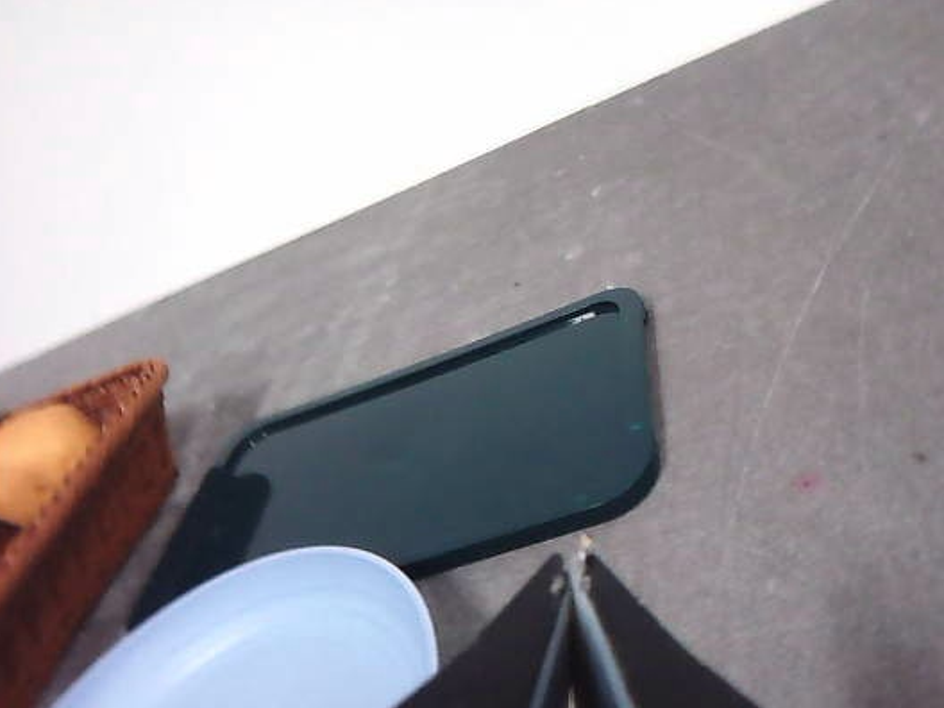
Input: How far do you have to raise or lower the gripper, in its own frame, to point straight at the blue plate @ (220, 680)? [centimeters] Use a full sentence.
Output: The TCP, moving up or down in the end effector's frame to center on the blue plate @ (220, 680), needs to go 15.0 centimeters down.
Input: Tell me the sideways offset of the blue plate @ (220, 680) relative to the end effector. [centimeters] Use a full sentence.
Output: The left/right gap between the gripper fingers and the blue plate @ (220, 680) measures 14.5 centimeters to the left.
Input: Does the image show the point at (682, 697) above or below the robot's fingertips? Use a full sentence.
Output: In the image, the point at (682, 697) is below the robot's fingertips.
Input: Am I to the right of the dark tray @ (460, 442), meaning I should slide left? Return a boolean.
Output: True
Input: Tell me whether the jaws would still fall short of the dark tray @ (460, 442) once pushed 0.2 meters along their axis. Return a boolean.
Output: True
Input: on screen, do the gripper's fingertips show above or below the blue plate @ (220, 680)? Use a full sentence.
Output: In the image, the gripper's fingertips are above the blue plate @ (220, 680).
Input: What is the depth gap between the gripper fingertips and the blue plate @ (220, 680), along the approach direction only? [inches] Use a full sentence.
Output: The blue plate @ (220, 680) lies ahead of the gripper tips, along the gripper axis, by 6.3 inches.
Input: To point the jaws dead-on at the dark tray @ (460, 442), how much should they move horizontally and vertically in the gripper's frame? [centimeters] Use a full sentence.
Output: To line the gripper up with the dark tray @ (460, 442) in its own frame, it should move 5.4 centimeters to the left and 8.0 centimeters down.
